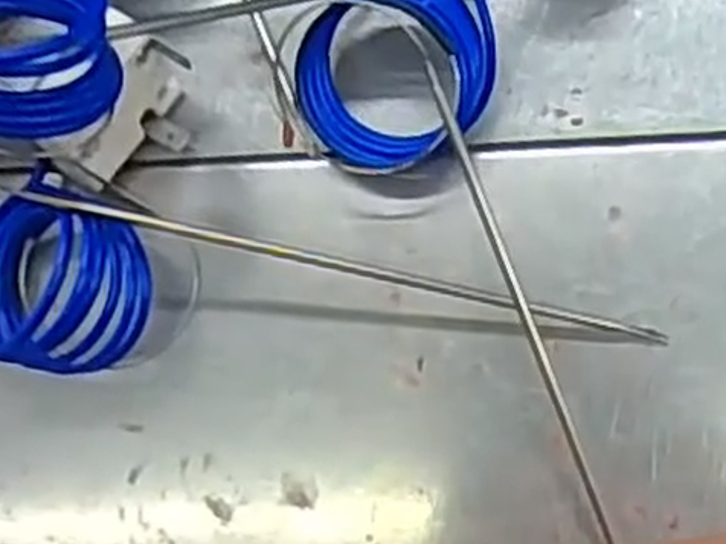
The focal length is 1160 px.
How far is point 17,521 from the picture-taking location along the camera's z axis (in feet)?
0.991

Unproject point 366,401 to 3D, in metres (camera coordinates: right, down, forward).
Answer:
(0.001, 0.033, 0.293)

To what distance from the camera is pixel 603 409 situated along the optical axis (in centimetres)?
28.3

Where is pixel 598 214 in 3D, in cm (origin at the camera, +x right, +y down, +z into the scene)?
(5.9, -1.5, 28.8)

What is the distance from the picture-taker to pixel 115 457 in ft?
0.987

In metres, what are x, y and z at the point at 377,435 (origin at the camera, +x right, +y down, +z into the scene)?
(0.004, 0.041, 0.292)

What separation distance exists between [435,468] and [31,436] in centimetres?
10.3

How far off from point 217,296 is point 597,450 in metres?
0.104

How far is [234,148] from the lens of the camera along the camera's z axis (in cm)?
31.2

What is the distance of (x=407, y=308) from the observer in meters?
0.294

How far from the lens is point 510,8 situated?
0.304 m

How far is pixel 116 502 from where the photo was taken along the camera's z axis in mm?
299

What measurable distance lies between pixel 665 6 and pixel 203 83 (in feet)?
0.400

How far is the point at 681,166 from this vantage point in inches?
11.31

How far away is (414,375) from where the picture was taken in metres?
0.292

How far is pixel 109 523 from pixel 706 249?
165 mm

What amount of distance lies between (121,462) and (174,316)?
0.039 meters

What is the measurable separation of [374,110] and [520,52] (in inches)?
1.61
